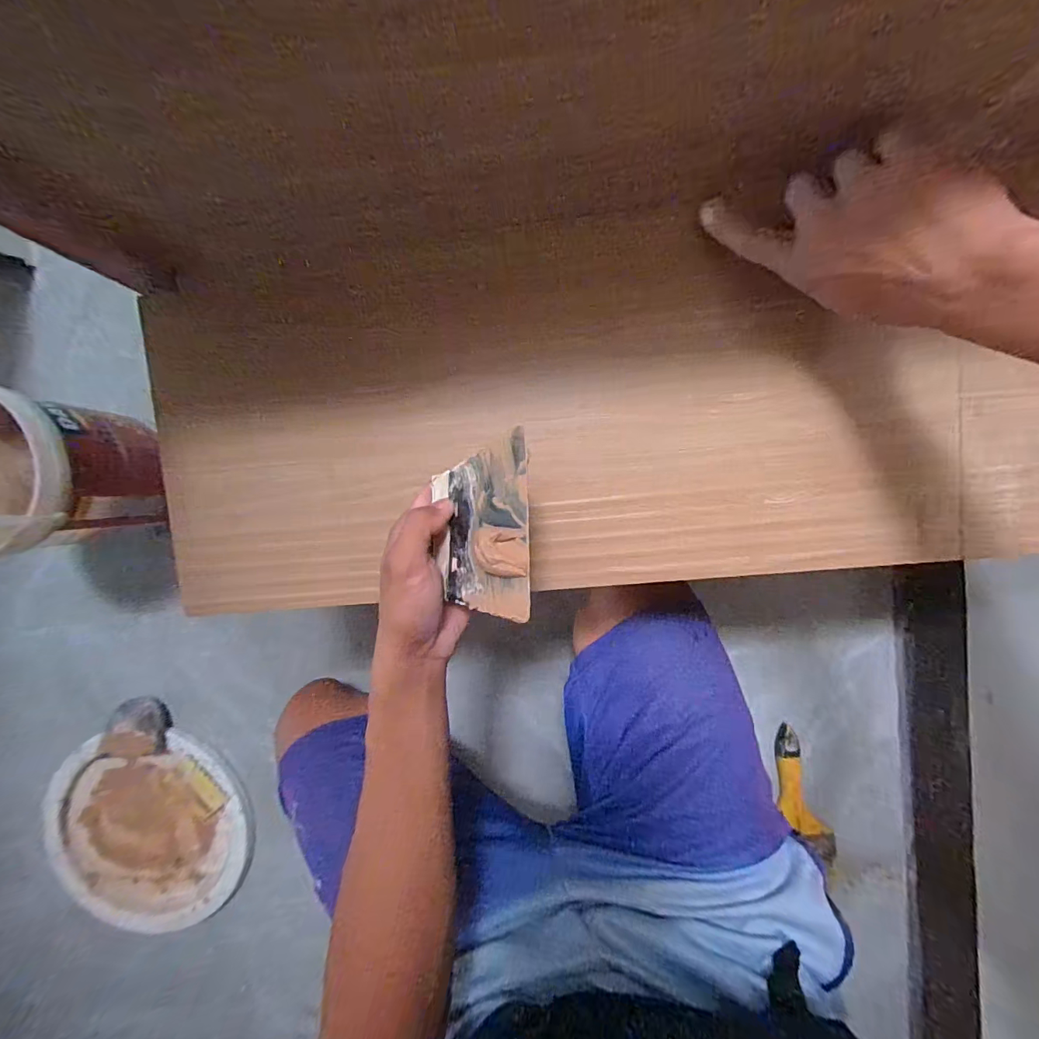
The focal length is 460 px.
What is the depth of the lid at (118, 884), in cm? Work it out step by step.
Opposite edges: (43, 831), (250, 831)
True size parallel to the image plane ≈ 29.2 cm
Size in the image = 250 − 43 = 207 px
Distance = focal length × true size ÷ size in the image = 460 × 29.2 ÷ 207 = 64.9 cm
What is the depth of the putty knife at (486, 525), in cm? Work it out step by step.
Opposite edges: (516, 427), (520, 623)
True size parallel to the image plane ≈ 12.0 cm
Size in the image = √((520 − 516)² + (623 − 427)²) = 196 px
Distance = focal length × true size ÷ size in the image = 460 × 12.0 ÷ 196 = 28.2 cm
